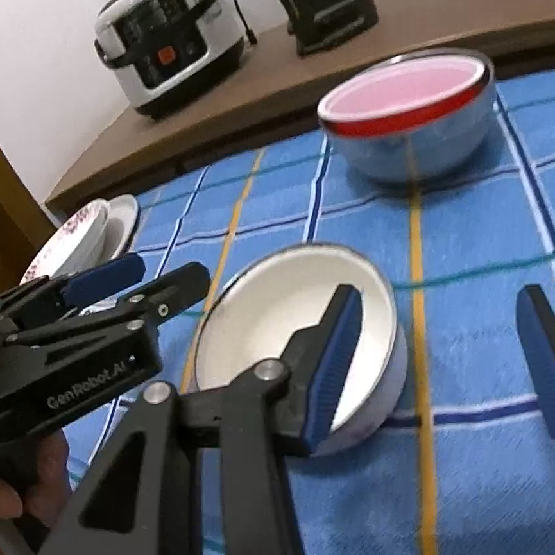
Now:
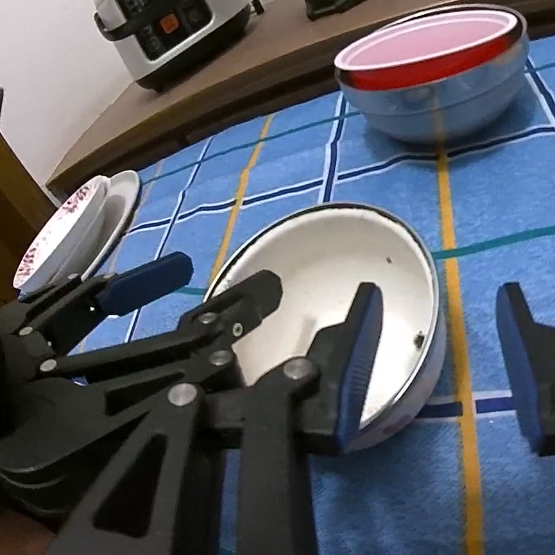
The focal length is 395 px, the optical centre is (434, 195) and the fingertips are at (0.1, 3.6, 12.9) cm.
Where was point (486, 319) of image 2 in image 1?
[446, 344]
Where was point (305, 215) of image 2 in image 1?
[289, 251]
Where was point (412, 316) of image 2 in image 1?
[381, 340]
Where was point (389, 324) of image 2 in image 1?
[366, 334]
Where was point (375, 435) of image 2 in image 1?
[343, 440]
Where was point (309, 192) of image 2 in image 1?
[296, 226]
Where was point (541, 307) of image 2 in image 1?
[495, 335]
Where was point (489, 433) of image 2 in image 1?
[445, 443]
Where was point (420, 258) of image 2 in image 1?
[383, 292]
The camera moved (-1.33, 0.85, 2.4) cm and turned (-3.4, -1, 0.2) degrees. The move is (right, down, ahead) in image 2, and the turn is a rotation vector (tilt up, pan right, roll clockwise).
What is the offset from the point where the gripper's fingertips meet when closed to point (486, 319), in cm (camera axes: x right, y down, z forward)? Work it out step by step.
Same point in image 1: (446, 344)
Lens distortion: small
With the camera's turn undone = (446, 344) rotated by (3.4, 1, -0.2) degrees = (453, 318)
Disparity in x = 453 - 486 = -33 px
Pixels from centre = 453 - 434 = 19 px
Depth = (focal length * move right - pixels from centre * move ahead) / disparity = (395 * (-1.33) - 19 * 2.4) / (-33) = (-525.35 - 45.6) / (-33) = -570.95 / (-33) = 17.3 cm
Right of the camera: about 2.4 cm
Down from the camera: about 5.7 cm
From the fingertips = (right, down, depth) - fingertips = (2.4, 5.7, 17.3) - (0.1, 3.6, 12.9) = (2.3, 2.1, 4.4) cm
Between the fingers? no
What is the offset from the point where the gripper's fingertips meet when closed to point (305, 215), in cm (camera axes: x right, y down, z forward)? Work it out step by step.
Same point in image 1: (289, 251)
Lens distortion: too large to triangulate
Depth by eye: about 16.9 cm
Right of the camera: about -5.7 cm
Down from the camera: about 0.9 cm
From the fingertips = (right, down, depth) - fingertips = (-5.7, 0.9, 16.9) - (0.1, 3.6, 12.9) = (-5.8, -2.7, 4.0) cm
Between the fingers? no
